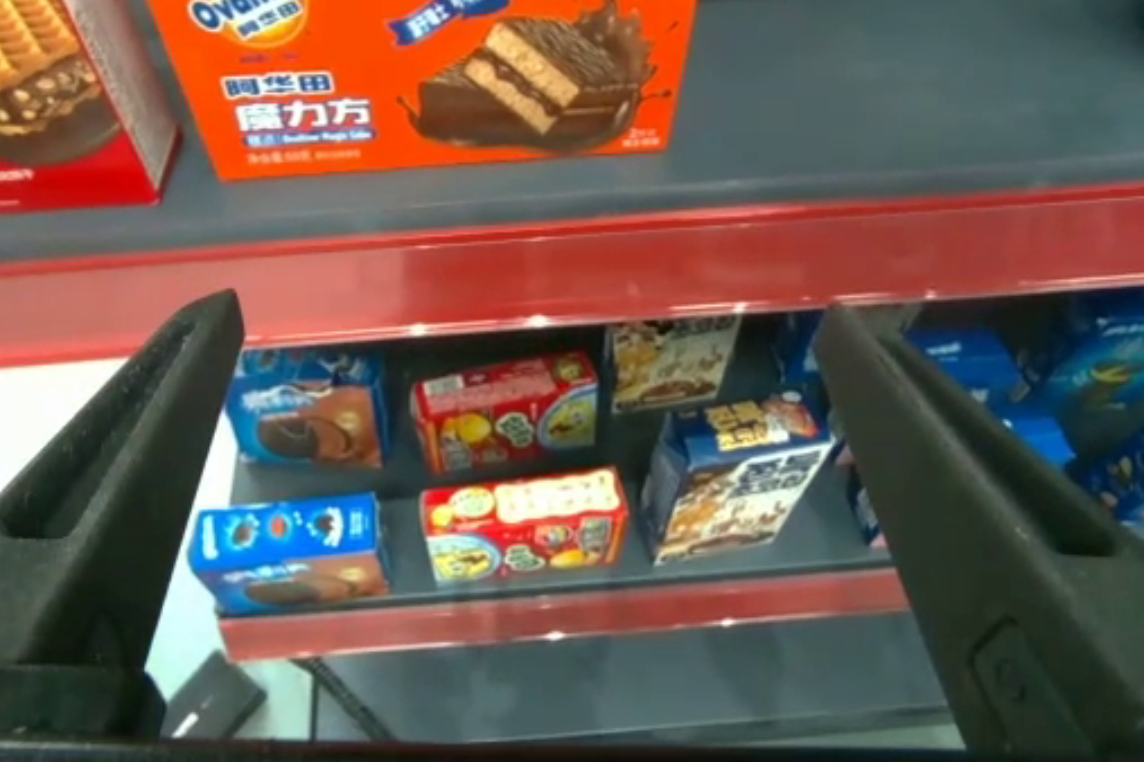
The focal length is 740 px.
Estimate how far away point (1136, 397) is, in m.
0.593
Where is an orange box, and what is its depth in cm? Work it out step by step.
Pixel: (423, 52)
Edges: (174, 65), (682, 65)
Apparent span = 682 - 174 = 508 px
Physical span: about 17.8 cm
Depth = focal length * physical span / apparent span = 740 * 17.8 / 508 = 25.9 cm
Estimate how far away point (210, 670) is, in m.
1.059
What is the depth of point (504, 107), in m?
0.274
